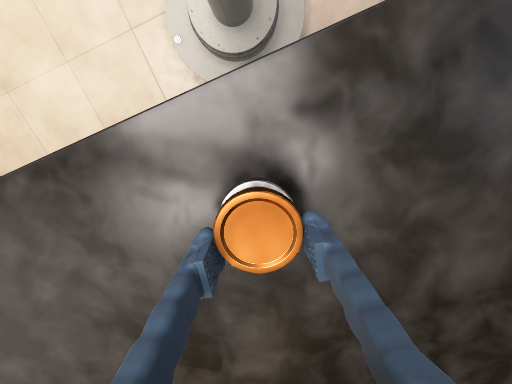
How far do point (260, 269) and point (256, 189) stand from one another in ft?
0.186

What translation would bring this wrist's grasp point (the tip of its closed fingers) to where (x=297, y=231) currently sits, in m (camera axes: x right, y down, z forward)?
(0.023, -0.009, -0.015)

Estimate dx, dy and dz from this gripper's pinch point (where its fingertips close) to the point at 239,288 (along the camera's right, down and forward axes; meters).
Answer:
(-0.019, 0.055, 0.052)

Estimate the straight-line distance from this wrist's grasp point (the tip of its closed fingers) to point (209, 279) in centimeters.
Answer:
4.7

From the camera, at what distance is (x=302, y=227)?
0.516 feet

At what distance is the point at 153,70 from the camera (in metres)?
1.041

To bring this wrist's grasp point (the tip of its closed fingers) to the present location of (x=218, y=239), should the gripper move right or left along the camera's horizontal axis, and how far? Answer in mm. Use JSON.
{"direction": "left", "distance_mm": 29}

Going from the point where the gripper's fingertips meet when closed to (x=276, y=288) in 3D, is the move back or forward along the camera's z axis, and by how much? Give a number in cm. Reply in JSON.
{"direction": "forward", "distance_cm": 5.1}

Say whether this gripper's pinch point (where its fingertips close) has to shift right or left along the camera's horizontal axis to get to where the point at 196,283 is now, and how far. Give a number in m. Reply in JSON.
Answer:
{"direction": "left", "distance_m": 0.037}

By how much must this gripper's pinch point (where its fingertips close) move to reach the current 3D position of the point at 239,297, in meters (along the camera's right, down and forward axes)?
(-0.019, 0.064, 0.055)

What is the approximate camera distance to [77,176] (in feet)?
0.645

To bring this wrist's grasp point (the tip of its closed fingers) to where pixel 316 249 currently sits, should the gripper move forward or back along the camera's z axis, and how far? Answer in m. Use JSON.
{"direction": "back", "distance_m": 0.040}

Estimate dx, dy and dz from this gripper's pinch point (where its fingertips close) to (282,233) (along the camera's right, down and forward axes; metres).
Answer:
(0.014, -0.007, -0.013)

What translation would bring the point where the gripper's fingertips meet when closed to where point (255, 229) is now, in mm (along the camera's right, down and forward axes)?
(-4, -10, -13)

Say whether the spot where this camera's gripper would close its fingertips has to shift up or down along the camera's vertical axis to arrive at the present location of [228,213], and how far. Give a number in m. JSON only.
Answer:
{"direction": "up", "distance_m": 0.021}

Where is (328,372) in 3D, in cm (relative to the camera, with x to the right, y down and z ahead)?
(7.6, 18.9, 25.3)

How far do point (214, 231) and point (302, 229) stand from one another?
58 millimetres

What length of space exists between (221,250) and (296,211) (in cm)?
5.7

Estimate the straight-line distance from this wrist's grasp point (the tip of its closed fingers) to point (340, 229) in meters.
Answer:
0.076

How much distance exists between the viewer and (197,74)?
3.281ft
